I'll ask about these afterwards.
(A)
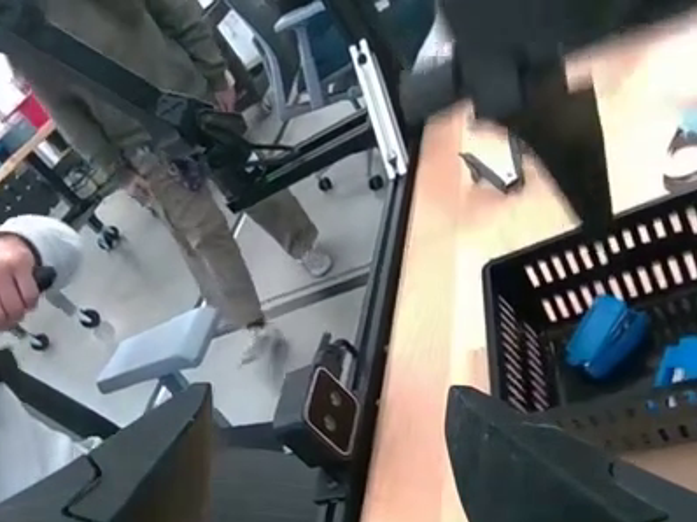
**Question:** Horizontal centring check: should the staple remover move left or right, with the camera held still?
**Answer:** Left.

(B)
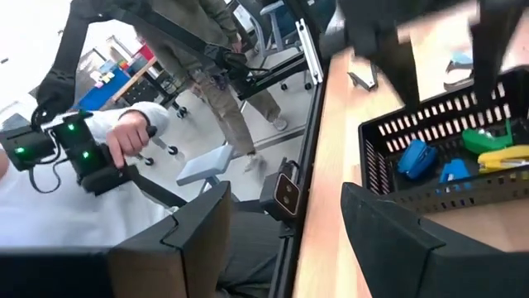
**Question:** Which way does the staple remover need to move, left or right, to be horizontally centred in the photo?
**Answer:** Left.

